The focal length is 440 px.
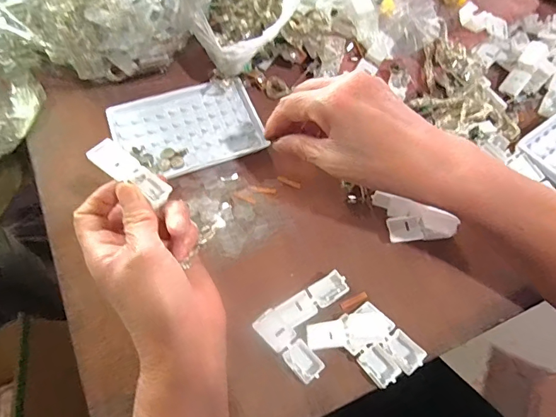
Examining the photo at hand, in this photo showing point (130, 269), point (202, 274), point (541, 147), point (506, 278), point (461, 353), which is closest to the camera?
point (130, 269)

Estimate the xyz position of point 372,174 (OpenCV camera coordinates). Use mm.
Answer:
(60, -21, 276)

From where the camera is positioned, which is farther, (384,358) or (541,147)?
(541,147)

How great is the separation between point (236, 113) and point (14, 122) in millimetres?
205

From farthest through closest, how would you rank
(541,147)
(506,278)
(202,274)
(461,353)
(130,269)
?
(461,353) → (541,147) → (506,278) → (202,274) → (130,269)

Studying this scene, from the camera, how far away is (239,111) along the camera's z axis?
0.42m

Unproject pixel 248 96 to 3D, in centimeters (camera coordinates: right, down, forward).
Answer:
(-2.8, -10.9, 42.3)

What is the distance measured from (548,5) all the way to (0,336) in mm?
941

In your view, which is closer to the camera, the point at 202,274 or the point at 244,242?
the point at 202,274

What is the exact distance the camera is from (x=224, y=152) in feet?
1.29

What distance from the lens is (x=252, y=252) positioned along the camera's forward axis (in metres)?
0.35

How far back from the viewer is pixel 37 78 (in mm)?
436

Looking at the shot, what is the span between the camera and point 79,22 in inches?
14.97

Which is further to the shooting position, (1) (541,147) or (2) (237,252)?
(1) (541,147)

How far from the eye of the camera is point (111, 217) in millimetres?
296

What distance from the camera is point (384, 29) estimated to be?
1.345ft

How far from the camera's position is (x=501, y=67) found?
455 millimetres

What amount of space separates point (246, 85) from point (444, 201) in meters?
0.24

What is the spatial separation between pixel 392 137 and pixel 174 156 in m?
0.20

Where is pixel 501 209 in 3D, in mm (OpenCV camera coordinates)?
(138, 1, 270)

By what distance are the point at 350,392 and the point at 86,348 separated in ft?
0.63

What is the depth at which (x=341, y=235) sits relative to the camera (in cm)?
35.4

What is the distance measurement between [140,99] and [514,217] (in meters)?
0.34
